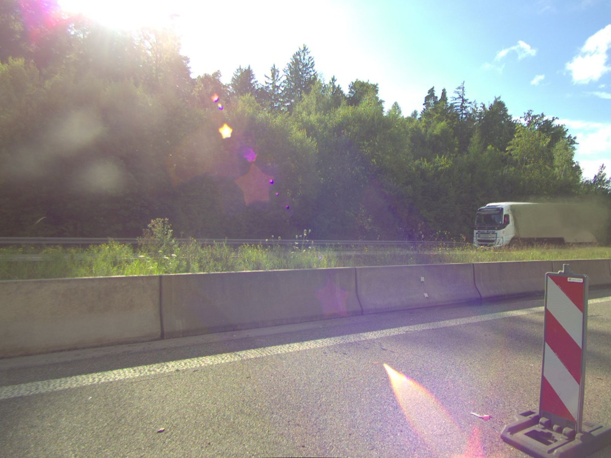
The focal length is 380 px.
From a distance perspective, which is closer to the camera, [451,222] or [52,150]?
[52,150]

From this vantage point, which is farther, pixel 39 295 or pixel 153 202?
pixel 153 202

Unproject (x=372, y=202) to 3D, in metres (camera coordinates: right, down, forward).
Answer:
(6.19, -2.34, 34.68)

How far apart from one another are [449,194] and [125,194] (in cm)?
3252

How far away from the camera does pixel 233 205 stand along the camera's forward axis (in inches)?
1106

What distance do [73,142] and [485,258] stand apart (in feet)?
75.6

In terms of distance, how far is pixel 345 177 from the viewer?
3202 centimetres

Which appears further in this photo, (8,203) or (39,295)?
(8,203)

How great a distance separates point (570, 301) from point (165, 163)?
2372 centimetres

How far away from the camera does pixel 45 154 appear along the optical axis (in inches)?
842

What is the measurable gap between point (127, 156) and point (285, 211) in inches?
463

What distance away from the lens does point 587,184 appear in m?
57.2

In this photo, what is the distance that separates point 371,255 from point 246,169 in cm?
2194

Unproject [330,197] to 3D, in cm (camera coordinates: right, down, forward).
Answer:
(239, -281, 3547)

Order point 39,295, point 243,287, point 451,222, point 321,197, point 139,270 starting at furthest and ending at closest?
point 451,222, point 321,197, point 243,287, point 139,270, point 39,295

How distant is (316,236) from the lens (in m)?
32.4

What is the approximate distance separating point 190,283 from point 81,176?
21810 mm

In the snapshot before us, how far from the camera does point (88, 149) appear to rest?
22.7 m

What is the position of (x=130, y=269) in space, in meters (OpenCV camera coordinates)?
(-2.53, 0.56, 5.43)

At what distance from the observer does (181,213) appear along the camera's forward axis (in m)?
26.0

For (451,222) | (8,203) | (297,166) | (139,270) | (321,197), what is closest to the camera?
(139,270)

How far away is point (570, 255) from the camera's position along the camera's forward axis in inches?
476

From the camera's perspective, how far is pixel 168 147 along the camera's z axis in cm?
2607
